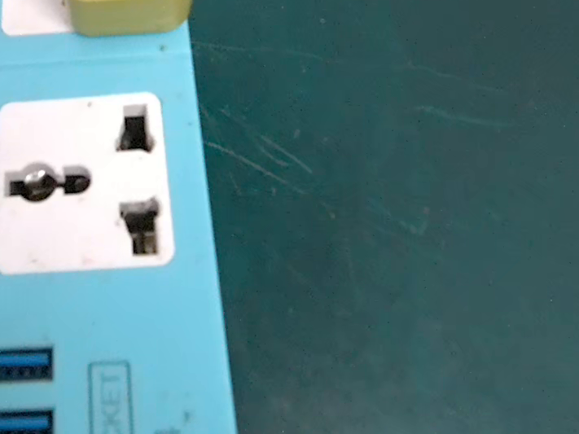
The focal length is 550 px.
Which of the two, point 312,81 or point 292,352, is further from the camera?
Answer: Of point 312,81 and point 292,352, the camera is farther from point 312,81.
Which of the two, point 265,302 or point 15,9, is further from the camera?
Answer: Of point 265,302 and point 15,9, the camera is farther from point 265,302.
Which of the two, point 216,143 or point 42,32, is further from the camera?
Answer: Of point 216,143 and point 42,32, the camera is farther from point 216,143.
What is the true 3D distance from point 265,302 to point 312,81?
Answer: The estimated distance from point 312,81 to point 265,302 is 5.5 cm.
